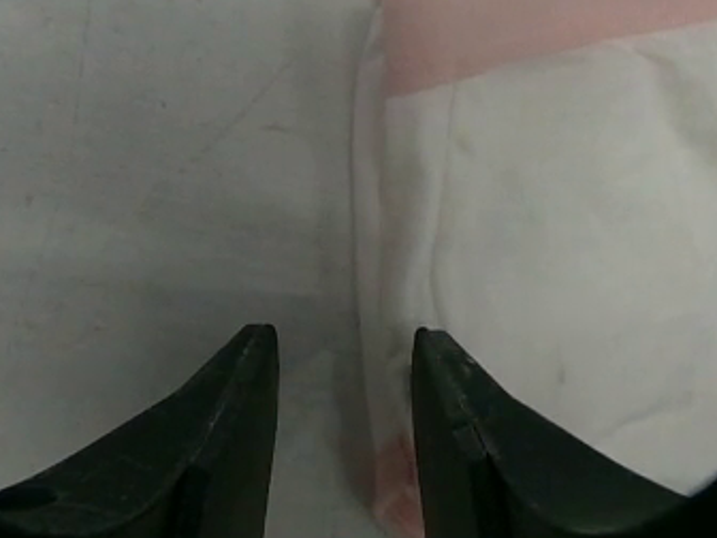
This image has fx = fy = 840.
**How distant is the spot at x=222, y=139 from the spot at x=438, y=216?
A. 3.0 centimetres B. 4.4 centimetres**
B.

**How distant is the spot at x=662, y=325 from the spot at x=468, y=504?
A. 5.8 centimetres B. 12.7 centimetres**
B.

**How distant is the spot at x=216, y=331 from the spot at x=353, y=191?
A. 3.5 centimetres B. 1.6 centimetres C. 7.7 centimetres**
A.

